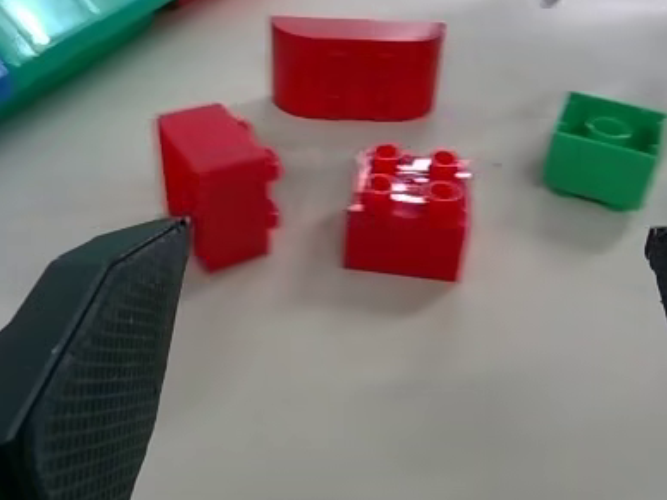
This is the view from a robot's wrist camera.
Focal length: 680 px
Looking at the picture, what's the actual width of the green block @ column 605, row 145 in m? A rough figure will do.
roughly 0.03 metres
depth check: the red block @ column 406, row 227 vs the green block @ column 605, row 145, which is farther
The farther one is the green block.
Can you estimate how wide the red block @ column 406, row 227 actually is in m? A rough figure will do.
My estimate is 0.03 metres.
Report the point-to-point distance between the red block @ column 406, row 227 and the green block @ column 605, row 145. Answer in m. A rough figure will do.
It comes to 0.07 metres.
